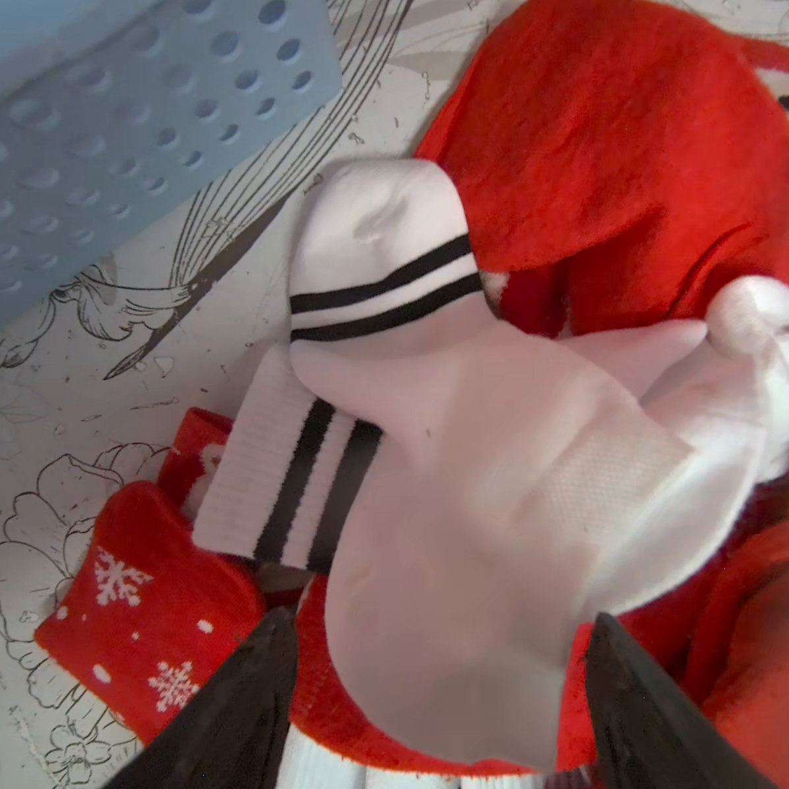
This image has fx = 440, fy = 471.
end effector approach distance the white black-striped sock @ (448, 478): 0.6 inches
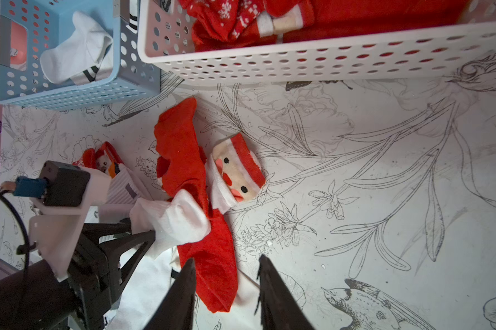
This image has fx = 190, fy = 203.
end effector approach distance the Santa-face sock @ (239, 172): 4.9 inches
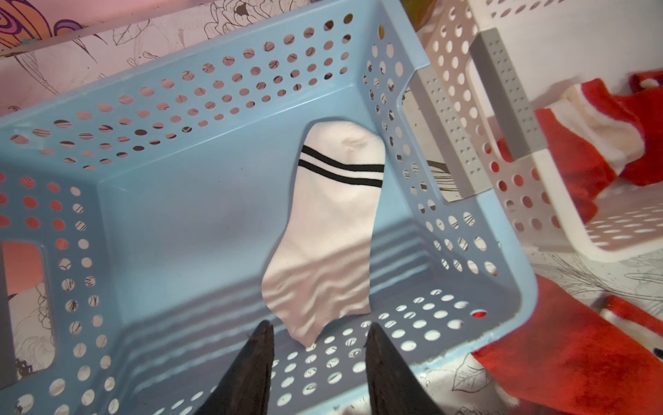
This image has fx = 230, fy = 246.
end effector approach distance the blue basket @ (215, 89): 5.3 inches
